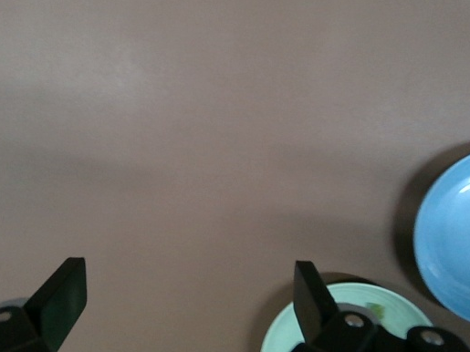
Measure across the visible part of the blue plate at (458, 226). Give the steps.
Real size: about 16.3 cm
Opposite edges: (457, 162), (457, 314)
Size in the image = 314 - 162 = 152 px
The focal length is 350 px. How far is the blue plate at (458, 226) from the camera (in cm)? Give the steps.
Distance from the camera = focal length * real size / size in the image = 350 * 16.3 / 152 = 37.5 cm
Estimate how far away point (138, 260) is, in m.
0.421
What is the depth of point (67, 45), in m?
0.407
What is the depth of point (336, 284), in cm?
38.2
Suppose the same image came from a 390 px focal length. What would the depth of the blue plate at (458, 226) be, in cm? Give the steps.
Distance from the camera = focal length * real size / size in the image = 390 * 16.3 / 152 = 41.8 cm
